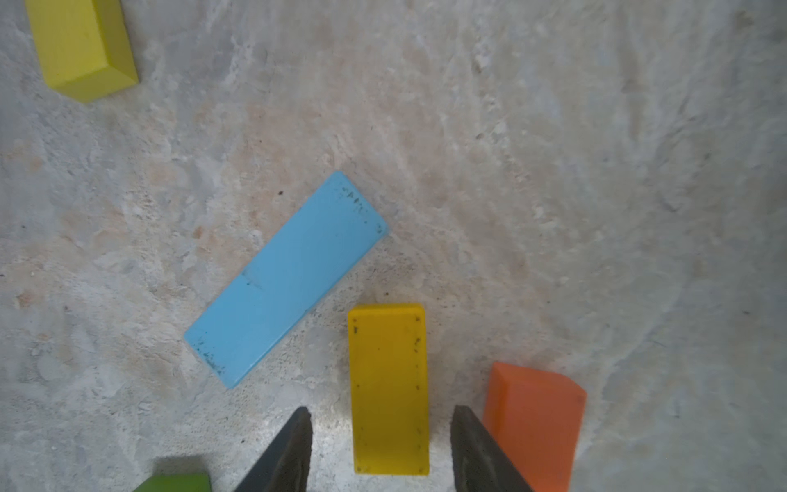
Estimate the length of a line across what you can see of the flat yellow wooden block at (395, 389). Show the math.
Real size ≈ 2.8 cm
Edge pixels: (350, 391), (427, 389)
Apparent size = √((427 − 350)² + (391 − 389)²) = 77 px
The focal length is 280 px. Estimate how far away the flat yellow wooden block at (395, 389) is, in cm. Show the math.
Distance = focal length × real size ÷ apparent size = 280 × 2.8 ÷ 77 = 10.2 cm
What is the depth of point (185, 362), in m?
0.12
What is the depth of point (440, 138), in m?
0.11
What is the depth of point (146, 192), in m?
0.12
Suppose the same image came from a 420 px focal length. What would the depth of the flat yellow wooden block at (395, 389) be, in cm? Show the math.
Distance = focal length × real size ÷ apparent size = 420 × 2.8 ÷ 77 = 15.3 cm
